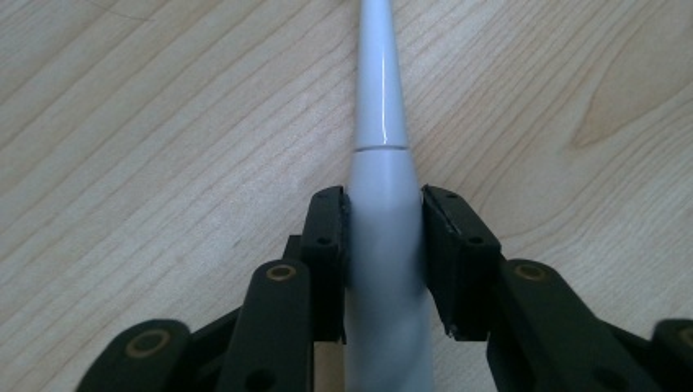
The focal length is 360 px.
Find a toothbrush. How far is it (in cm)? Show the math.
Location: (388, 361)
Edge pixels: (350, 196), (419, 196)
Size in pixels = 419 - 350 = 69 px
Real size ≈ 1.8 cm
Depth = focal length · real size / size in pixels = 360 · 1.8 / 69 = 9.4 cm
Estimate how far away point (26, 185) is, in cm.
11.1
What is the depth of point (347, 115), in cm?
11.4
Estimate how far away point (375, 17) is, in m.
0.096
